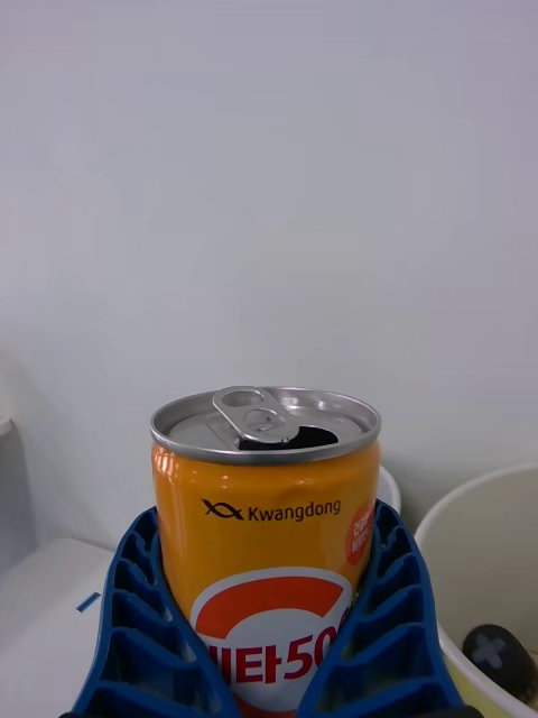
Question: How far back is point (141, 229) relative to point (340, 117), as seen by the camera?
Answer: 14.8 cm

Question: I need to know which is nearer the camera, point (487, 554) or point (198, 33).
Answer: point (487, 554)

Question: Compute the depth difference, point (96, 478) minus point (127, 328).
Answer: 16.3 cm

